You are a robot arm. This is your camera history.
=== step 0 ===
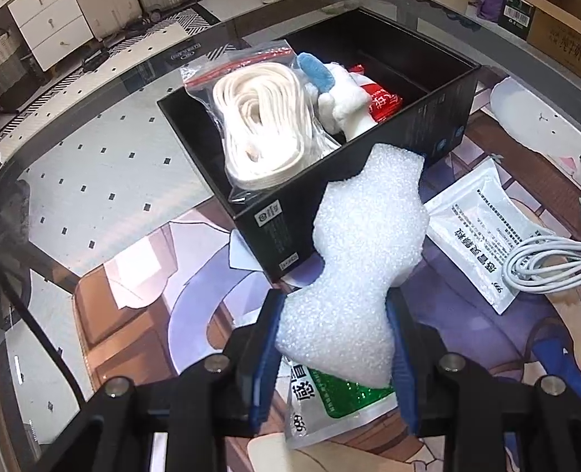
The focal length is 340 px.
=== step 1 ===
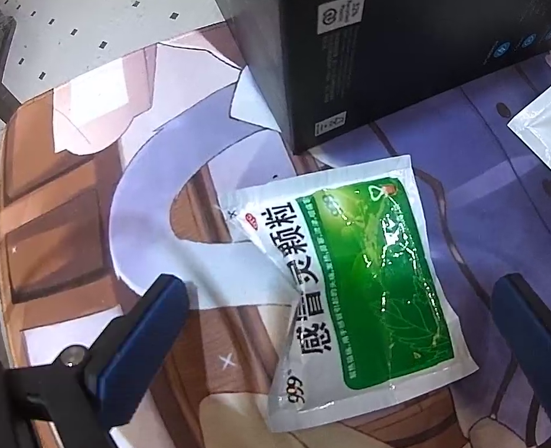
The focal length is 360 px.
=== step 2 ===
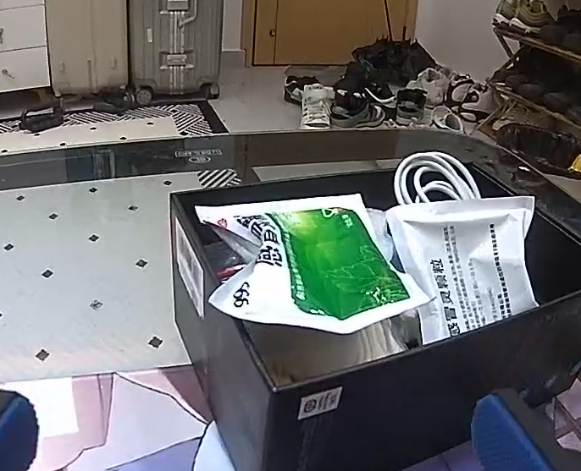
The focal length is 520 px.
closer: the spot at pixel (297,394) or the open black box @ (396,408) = The spot at pixel (297,394)
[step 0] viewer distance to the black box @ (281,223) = 16 centimeters
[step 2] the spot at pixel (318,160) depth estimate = 52 centimeters
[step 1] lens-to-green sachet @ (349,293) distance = 11 centimeters
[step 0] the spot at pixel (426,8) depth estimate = 37 centimeters
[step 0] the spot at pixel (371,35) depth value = 23 centimeters
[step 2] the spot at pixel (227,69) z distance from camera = 232 centimeters
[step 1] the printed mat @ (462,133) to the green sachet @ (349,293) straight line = 8 centimeters
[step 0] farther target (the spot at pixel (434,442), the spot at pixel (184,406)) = The spot at pixel (434,442)
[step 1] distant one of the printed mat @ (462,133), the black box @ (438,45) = The printed mat
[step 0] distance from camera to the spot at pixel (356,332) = 10 centimeters
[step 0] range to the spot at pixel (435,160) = 22 centimeters
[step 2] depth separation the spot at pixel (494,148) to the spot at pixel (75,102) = 122 centimeters
